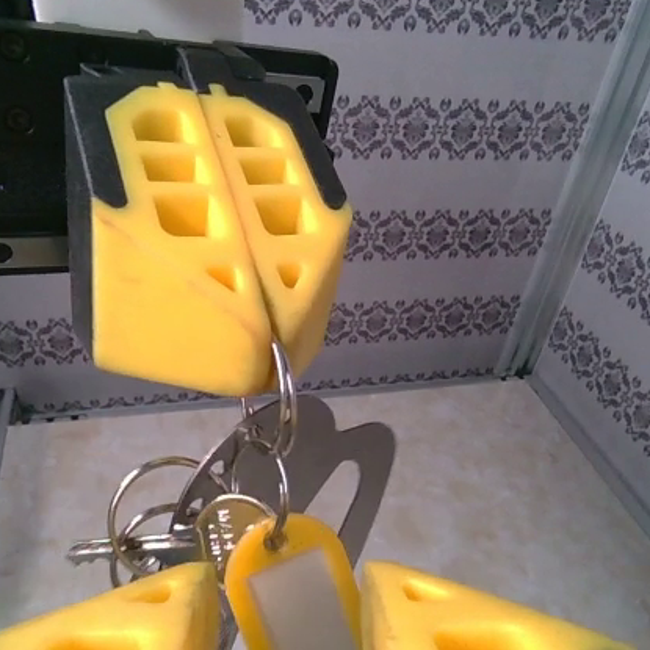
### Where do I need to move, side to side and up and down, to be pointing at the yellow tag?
0 millimetres to the right, 7 millimetres down

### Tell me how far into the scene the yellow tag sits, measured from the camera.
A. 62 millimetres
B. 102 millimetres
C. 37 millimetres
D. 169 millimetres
B

